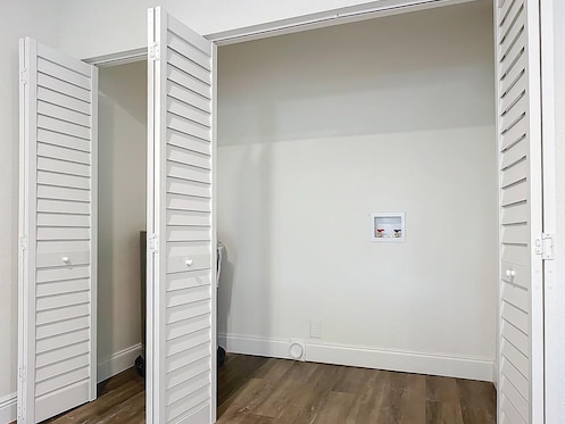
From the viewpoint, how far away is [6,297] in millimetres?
2202

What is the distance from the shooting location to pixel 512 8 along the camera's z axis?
1.47 meters

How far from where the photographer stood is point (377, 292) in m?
2.94

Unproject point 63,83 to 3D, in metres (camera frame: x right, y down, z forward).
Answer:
(-1.24, -0.72, 2.34)

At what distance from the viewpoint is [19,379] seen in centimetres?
212

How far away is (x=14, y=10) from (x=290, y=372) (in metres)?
2.81

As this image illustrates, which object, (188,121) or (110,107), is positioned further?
(110,107)

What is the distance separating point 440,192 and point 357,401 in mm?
1525

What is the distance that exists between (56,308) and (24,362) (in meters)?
0.30

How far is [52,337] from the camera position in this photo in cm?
224

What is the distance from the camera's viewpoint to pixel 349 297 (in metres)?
3.02

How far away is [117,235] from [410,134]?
2274 mm

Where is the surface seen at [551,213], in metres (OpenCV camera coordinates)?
(0.87, 0.00, 1.24)

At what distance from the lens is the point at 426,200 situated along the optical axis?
284cm

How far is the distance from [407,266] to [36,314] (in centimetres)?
234

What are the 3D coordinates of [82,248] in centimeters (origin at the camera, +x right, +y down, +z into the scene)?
(-119, 22, 242)

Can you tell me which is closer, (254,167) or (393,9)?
(393,9)

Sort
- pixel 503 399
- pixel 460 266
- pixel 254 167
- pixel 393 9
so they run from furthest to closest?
pixel 254 167, pixel 460 266, pixel 393 9, pixel 503 399

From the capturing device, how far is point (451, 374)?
2.70m

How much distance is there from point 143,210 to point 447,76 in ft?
8.21

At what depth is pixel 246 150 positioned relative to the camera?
11.2ft

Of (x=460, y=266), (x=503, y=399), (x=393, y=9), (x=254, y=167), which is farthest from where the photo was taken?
(x=254, y=167)
